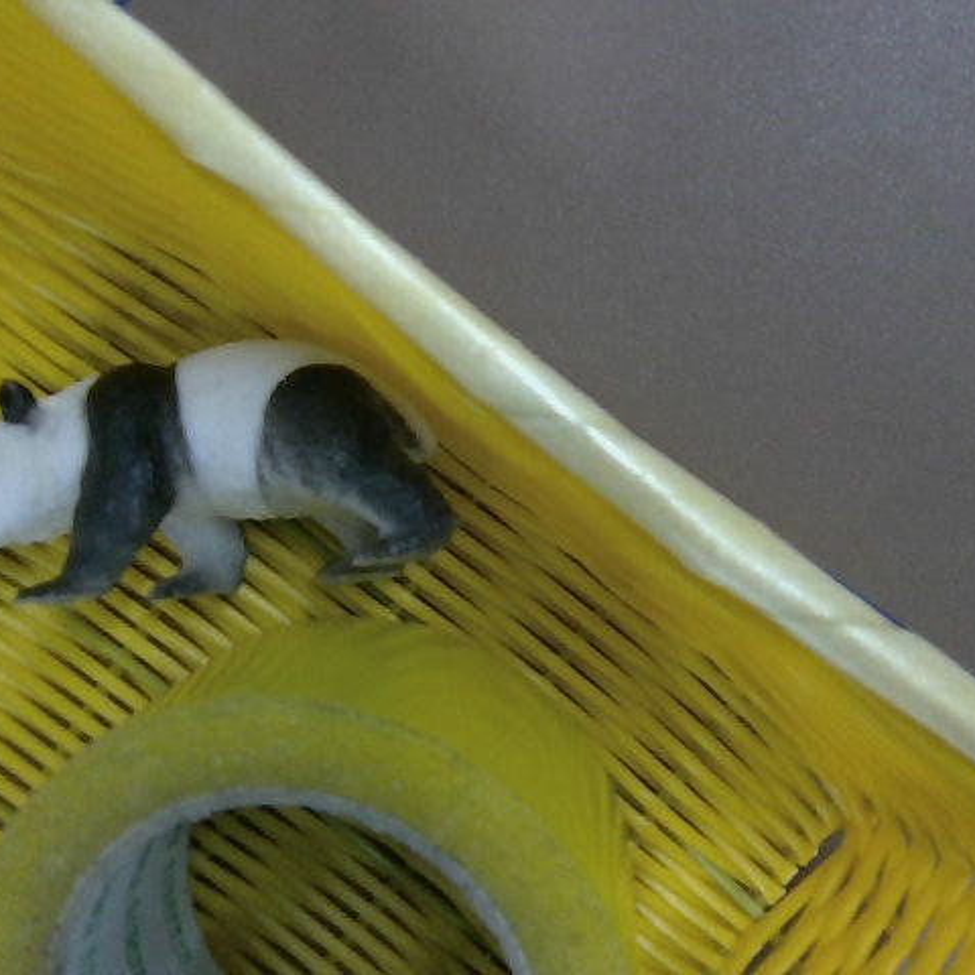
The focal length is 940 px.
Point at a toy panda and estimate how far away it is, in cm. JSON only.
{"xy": [210, 441], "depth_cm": 15.8}
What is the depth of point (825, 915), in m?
0.179
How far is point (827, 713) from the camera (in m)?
0.151
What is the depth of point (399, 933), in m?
0.199
